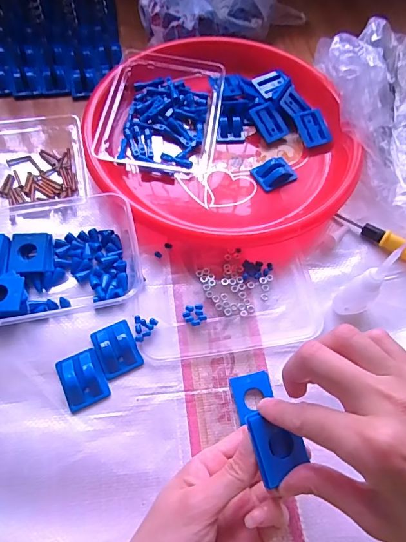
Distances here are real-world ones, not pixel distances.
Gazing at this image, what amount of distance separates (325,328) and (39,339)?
0.845ft

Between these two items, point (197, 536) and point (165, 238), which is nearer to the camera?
point (197, 536)

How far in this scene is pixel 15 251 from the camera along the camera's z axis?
0.365 m

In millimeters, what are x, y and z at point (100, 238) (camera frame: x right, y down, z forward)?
(-102, -32, 387)

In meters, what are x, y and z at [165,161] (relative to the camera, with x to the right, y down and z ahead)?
(-0.042, -0.122, 0.439)

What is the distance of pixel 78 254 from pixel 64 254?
13 millimetres

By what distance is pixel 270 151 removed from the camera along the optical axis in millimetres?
461

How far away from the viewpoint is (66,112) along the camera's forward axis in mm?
481

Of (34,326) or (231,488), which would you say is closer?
(231,488)

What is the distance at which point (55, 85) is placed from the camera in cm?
49.2

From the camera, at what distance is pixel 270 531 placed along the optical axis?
254mm

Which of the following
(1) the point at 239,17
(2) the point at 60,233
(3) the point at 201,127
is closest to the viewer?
(2) the point at 60,233

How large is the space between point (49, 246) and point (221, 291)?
170mm

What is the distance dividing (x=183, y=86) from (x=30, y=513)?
0.457 metres

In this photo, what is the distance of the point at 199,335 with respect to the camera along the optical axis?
0.352 metres

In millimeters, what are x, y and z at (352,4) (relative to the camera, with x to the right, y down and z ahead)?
(247, -442, 650)

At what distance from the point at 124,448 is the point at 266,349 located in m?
0.143

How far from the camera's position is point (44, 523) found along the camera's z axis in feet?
0.918

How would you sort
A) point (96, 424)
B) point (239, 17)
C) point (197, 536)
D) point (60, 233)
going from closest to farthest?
point (197, 536) < point (96, 424) < point (60, 233) < point (239, 17)

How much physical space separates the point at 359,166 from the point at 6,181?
1.245 feet

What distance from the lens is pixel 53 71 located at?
0.490 meters

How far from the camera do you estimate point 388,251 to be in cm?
40.1

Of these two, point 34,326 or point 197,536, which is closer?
point 197,536
